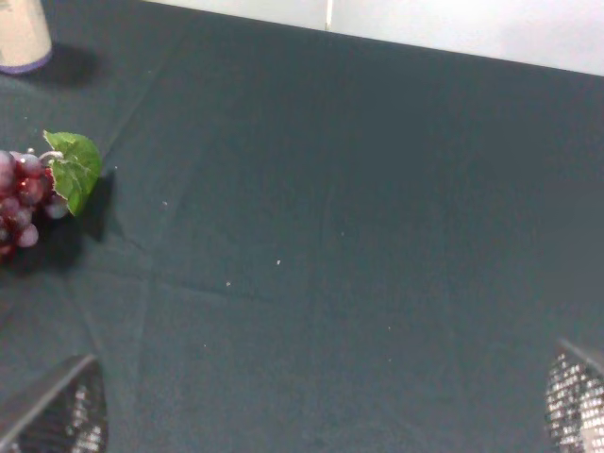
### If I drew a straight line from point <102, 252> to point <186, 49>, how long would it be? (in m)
around 0.271 m

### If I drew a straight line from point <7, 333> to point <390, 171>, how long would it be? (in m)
around 0.329 m

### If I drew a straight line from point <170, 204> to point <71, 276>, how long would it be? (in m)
around 0.096 m

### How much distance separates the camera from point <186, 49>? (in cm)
around 61.2 cm

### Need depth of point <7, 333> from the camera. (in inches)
around 15.5 in

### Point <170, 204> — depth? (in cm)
around 47.6 cm

